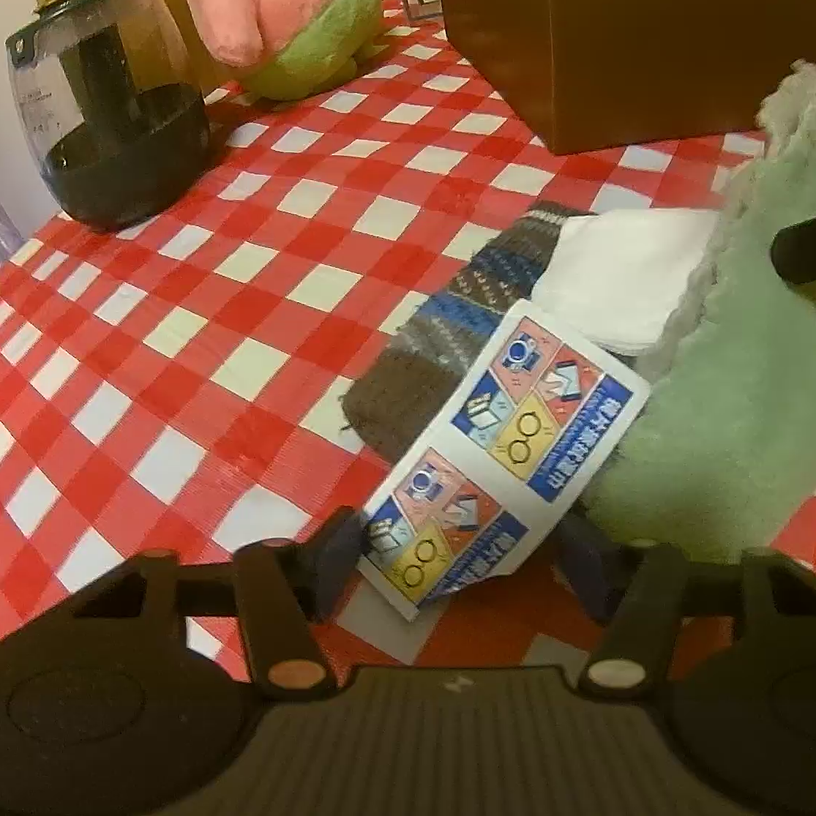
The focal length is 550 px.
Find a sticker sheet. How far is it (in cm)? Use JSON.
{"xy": [544, 405], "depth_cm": 16.3}
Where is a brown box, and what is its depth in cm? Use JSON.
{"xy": [637, 45], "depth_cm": 24.2}
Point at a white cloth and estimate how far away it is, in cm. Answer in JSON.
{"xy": [617, 277], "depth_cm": 18.8}
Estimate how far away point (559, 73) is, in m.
0.249
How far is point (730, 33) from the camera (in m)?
0.241
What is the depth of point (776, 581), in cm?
8.0
